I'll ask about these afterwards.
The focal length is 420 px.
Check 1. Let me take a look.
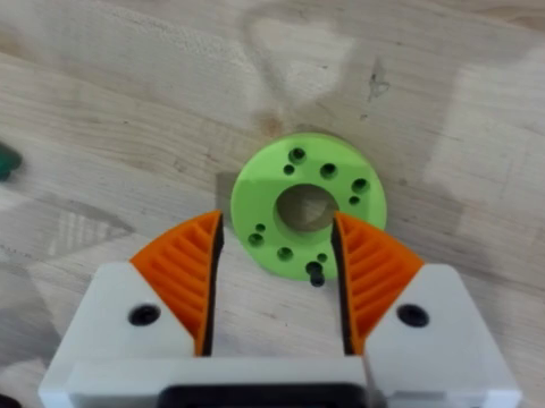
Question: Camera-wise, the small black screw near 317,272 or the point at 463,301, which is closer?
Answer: The point at 463,301

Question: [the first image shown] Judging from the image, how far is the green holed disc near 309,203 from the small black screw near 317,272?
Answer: 4.2 cm

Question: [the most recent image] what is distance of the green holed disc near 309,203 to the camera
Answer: 25.3 cm

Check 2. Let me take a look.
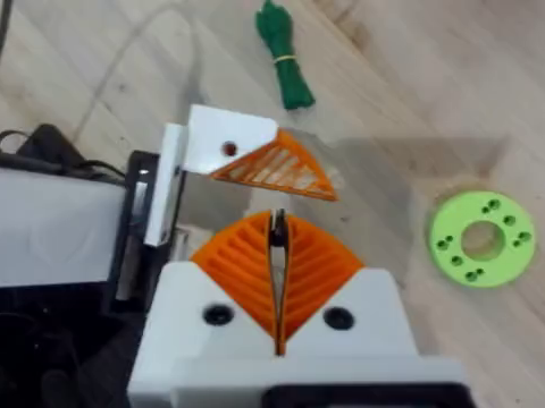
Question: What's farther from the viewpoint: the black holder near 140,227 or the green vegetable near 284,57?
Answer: The green vegetable

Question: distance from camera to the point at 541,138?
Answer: 37.5 cm

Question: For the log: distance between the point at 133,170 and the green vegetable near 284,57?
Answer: 20.2 cm

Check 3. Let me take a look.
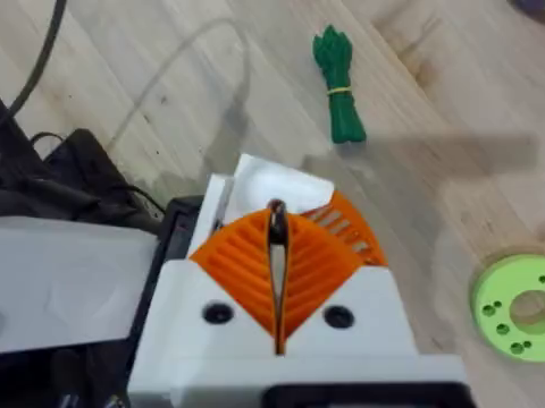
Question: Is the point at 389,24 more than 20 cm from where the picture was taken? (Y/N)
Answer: Y

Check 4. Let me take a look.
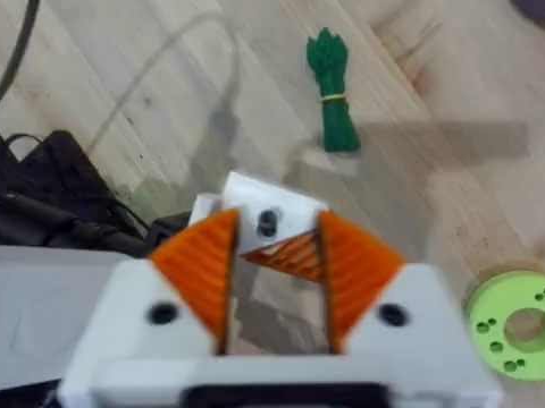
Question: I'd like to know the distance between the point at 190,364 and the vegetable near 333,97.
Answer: 28.3 cm

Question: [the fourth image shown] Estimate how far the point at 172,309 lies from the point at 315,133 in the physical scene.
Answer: 27.8 cm

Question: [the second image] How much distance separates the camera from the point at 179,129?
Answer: 23.4 cm

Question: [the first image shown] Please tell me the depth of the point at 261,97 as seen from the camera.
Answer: 23.7 cm

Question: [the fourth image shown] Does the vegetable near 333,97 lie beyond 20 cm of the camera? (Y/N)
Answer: Y

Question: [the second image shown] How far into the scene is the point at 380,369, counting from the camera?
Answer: 9.6 cm

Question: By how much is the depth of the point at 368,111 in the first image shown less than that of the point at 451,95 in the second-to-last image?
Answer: 12.4 cm

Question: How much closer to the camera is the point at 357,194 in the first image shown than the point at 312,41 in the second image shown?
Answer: 16.7 cm

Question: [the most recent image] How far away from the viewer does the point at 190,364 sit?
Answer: 9.1 cm

